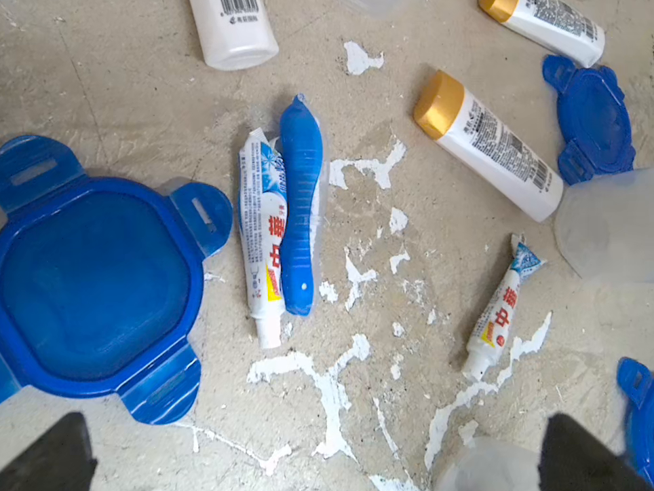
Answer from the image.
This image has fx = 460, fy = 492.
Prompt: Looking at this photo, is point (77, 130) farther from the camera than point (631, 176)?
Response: No.

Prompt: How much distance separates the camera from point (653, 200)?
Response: 29.4 cm.

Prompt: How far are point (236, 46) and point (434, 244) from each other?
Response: 16.5 cm.

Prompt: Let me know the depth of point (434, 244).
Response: 29.5 cm.

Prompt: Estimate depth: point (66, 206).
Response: 19.1 cm.

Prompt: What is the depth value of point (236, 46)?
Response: 21.1 cm.

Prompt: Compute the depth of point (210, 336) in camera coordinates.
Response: 22.5 cm.

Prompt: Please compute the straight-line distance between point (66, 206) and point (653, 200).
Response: 33.4 cm.

